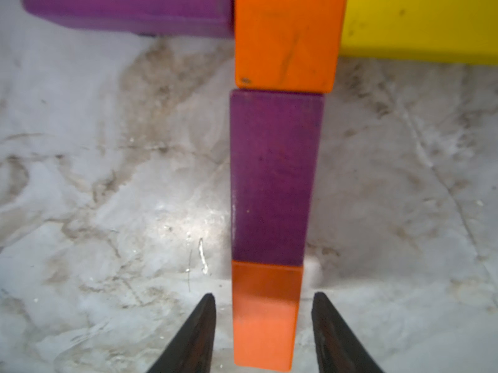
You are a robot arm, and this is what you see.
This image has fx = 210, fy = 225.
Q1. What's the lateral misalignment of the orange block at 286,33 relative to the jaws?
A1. Right: 5 millimetres.

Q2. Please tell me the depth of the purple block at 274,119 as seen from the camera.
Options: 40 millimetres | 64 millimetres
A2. 64 millimetres

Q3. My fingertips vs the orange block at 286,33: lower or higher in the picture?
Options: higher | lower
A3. lower

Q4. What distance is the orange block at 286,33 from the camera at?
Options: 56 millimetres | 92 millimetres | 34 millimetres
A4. 56 millimetres

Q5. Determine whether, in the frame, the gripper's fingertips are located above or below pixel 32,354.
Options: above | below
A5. above

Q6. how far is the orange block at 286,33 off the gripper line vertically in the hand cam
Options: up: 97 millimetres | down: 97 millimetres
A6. up: 97 millimetres

